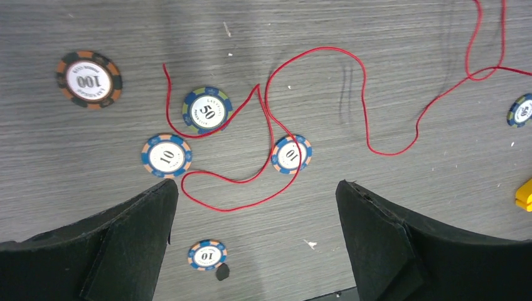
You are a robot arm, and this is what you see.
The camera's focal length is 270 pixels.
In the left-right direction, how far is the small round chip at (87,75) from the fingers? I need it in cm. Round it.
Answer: 12 centimetres to the left
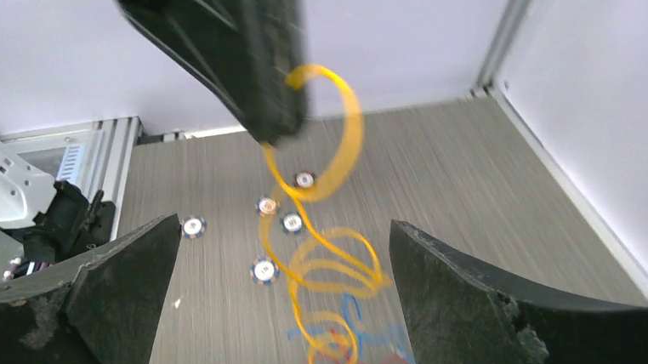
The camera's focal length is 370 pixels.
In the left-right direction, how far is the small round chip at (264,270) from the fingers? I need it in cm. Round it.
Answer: 3 centimetres to the left
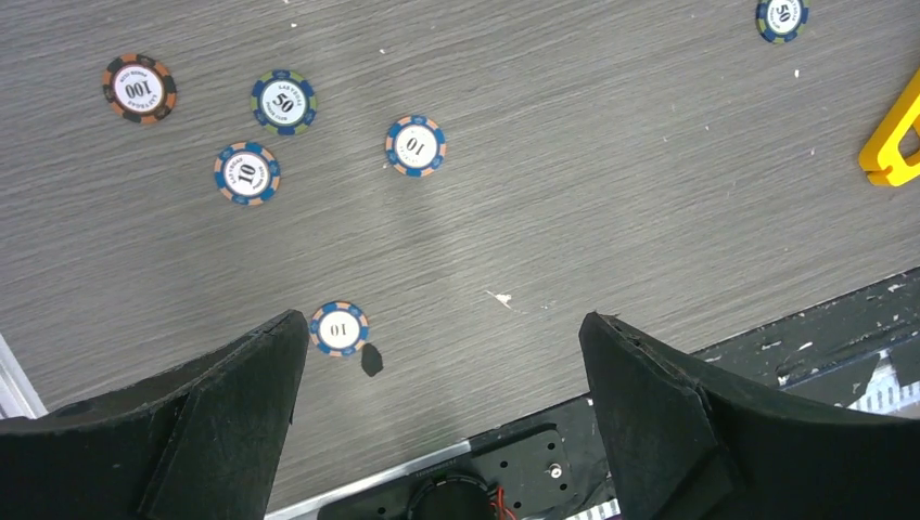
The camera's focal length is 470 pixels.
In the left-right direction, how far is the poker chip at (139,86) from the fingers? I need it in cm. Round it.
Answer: 19 centimetres to the left
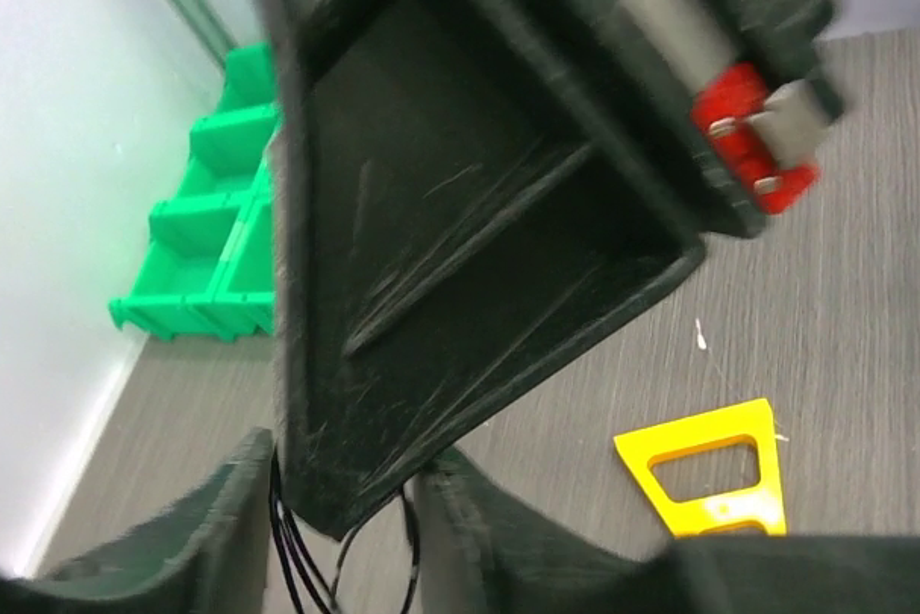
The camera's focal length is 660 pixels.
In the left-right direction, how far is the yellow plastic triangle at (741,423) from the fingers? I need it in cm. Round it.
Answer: 24 centimetres to the right
